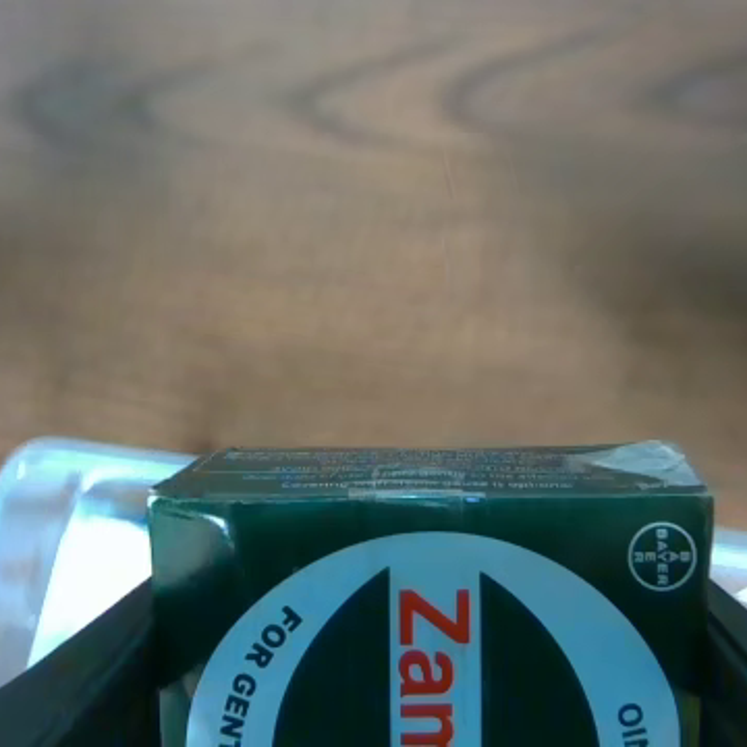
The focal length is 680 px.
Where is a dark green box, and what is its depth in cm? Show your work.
Location: (422, 598)
Edge pixels: (156, 594), (704, 594)
Apparent span = 704 - 156 = 548 px
True span ~ 6.0 cm
Distance from the camera = focal length * true span / apparent span = 680 * 6.0 / 548 = 7.4 cm
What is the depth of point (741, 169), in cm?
32.0
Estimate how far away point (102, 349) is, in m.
0.367
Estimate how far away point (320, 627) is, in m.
0.072
